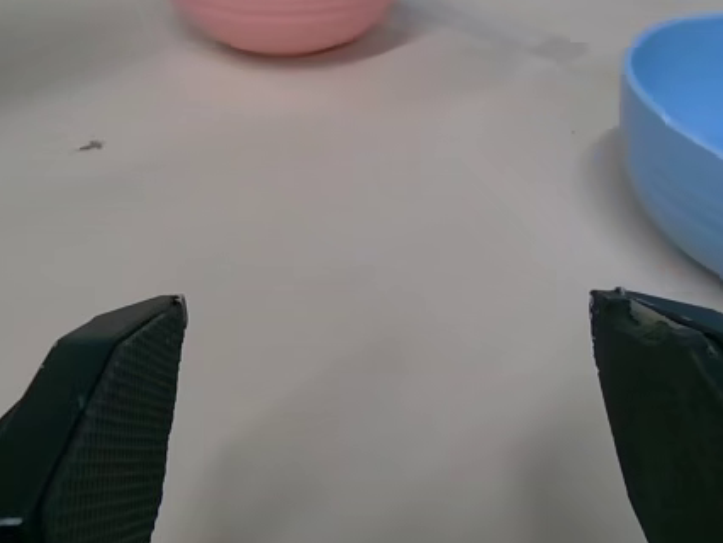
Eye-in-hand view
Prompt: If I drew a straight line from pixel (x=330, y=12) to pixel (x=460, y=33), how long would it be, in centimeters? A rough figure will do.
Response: Somewhere around 9 cm.

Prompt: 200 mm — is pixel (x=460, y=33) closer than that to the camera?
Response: no

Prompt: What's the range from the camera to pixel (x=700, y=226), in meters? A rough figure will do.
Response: Close to 0.20 m.

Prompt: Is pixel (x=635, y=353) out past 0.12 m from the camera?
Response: no

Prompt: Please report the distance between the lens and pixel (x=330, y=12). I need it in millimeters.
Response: It's roughly 296 mm from the lens.

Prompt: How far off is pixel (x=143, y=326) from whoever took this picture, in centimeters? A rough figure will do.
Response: Pixel (x=143, y=326) sits about 8 cm away.

